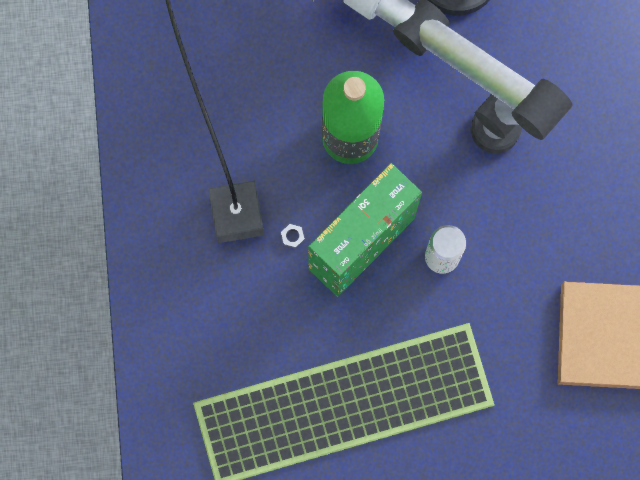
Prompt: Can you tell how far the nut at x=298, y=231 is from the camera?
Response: 3.02 m

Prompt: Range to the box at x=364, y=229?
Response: 2.82 m

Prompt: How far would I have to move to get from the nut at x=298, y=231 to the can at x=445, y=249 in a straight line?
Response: 0.25 m

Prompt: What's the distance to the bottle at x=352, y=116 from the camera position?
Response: 2.80 m

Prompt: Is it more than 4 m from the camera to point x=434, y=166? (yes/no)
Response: No

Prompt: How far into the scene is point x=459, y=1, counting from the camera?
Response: 3.06 m

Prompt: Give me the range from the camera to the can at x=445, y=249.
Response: 2.90 m

